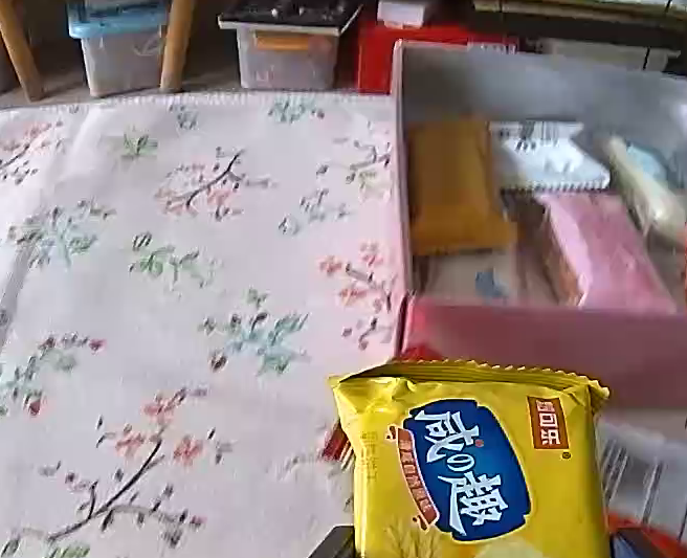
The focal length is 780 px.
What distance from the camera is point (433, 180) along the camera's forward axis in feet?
1.009

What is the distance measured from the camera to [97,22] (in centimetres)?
106.5

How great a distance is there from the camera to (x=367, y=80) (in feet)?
3.591

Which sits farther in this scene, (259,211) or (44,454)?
(259,211)

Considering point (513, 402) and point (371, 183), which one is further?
point (371, 183)

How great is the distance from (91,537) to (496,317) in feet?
0.452

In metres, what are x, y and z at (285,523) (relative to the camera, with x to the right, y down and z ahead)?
(-0.018, 0.070, 0.219)

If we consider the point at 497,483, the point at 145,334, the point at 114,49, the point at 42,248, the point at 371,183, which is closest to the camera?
the point at 497,483

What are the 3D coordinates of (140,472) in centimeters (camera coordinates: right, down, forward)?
(-6.4, 5.8, 23.1)

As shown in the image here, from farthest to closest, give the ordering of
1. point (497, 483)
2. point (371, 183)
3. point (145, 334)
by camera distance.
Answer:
point (371, 183) > point (145, 334) > point (497, 483)

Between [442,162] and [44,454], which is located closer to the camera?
[44,454]

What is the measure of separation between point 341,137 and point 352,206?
0.195 ft

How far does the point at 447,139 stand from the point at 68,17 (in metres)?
0.976

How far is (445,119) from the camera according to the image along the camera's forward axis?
0.391 metres

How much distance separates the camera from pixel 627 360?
24.0 cm

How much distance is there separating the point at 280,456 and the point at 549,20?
0.944 m

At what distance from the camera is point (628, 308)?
251mm

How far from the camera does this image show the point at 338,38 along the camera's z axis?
3.634 ft

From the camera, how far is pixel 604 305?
9.91 inches

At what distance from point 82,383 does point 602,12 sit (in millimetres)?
970

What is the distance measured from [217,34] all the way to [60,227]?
2.933ft

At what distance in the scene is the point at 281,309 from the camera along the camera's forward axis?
0.289m

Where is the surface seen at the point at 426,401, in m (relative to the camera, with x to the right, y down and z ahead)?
(0.015, 0.023, 0.145)
